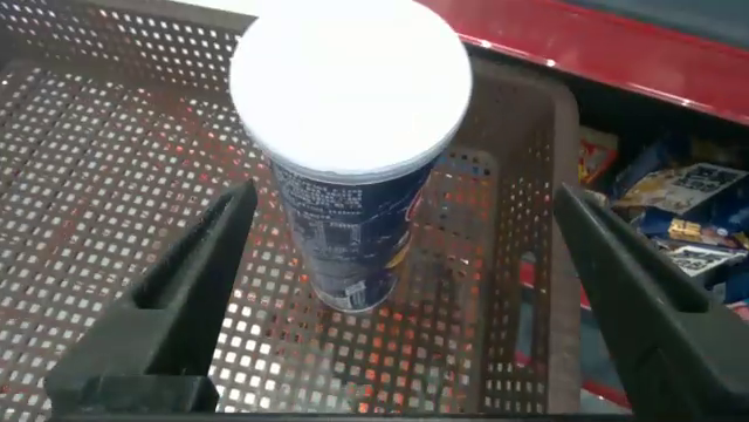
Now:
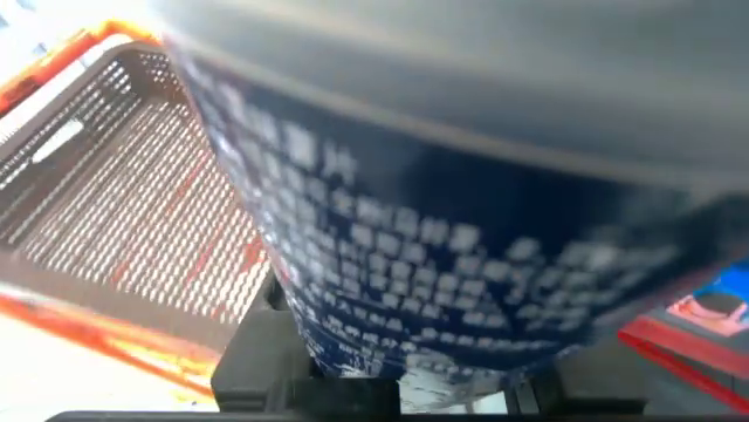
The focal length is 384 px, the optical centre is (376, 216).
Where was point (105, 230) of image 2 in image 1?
out of view
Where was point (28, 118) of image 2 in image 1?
out of view
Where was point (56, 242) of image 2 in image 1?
out of view
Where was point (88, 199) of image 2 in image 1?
out of view
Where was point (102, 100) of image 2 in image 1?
out of view
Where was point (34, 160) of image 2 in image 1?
out of view
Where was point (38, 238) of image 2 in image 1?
out of view
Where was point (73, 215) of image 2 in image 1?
out of view
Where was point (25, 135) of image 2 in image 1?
out of view
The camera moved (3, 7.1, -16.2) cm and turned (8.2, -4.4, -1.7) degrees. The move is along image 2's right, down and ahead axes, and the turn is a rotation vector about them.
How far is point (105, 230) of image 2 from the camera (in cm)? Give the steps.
Match in image 1: out of view, so can't triangulate
Depth by eye ≈ 46.1 cm
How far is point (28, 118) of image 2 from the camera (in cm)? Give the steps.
Match in image 1: out of view, so can't triangulate
Depth by eye ≈ 46.1 cm
